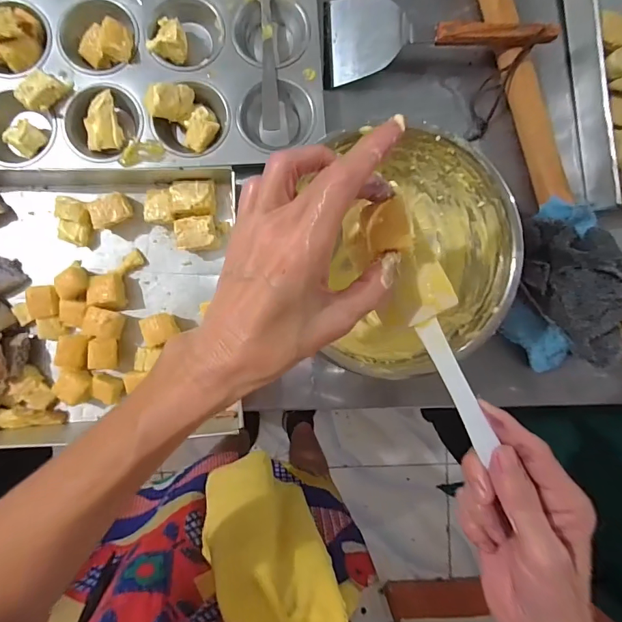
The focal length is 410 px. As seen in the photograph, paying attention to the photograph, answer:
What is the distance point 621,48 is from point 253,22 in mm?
348

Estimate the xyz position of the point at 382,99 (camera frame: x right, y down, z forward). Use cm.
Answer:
(7.3, -22.3, 40.8)

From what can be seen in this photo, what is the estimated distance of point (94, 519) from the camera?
0.724 feet

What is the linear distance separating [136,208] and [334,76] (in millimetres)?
238

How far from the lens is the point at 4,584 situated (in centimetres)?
21.2

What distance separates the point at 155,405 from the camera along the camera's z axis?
0.207 m

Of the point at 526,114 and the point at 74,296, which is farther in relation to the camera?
the point at 526,114

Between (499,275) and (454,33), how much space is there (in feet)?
0.780

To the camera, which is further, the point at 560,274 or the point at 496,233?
the point at 560,274

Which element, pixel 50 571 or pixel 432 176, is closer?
pixel 50 571

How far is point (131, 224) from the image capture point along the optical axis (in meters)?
0.385

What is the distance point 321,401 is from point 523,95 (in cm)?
36.6

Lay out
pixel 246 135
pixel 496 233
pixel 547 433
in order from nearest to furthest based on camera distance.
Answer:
pixel 496 233 → pixel 246 135 → pixel 547 433

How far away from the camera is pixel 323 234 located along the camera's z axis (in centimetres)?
18.3

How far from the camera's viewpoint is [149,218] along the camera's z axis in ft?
1.186

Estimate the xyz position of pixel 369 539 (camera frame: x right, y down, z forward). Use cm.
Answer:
(15.3, 61.1, 121.7)

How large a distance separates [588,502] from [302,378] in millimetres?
235

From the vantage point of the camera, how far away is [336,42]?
38.3 cm

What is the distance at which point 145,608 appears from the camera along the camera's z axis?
0.411m

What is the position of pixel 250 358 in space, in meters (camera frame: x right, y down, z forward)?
(-0.030, 0.021, 0.199)

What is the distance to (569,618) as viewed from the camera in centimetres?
25.1

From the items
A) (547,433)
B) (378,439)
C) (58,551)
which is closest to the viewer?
(58,551)

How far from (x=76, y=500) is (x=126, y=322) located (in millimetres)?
204
